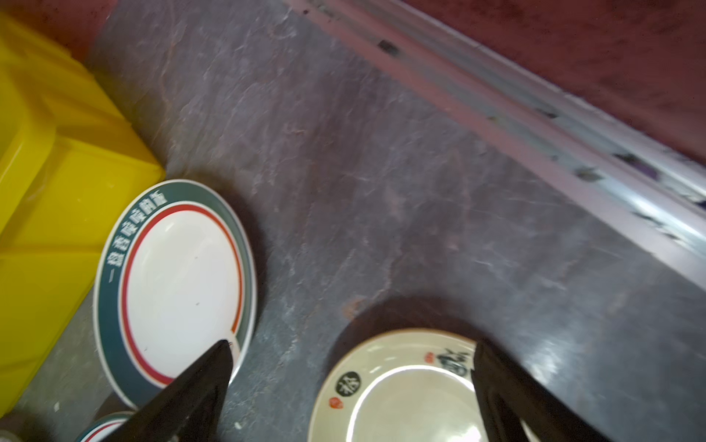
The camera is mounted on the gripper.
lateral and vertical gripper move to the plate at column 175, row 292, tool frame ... 15.5 cm left; 6.5 cm down
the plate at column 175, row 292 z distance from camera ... 21.8 cm
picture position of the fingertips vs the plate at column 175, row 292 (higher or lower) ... lower
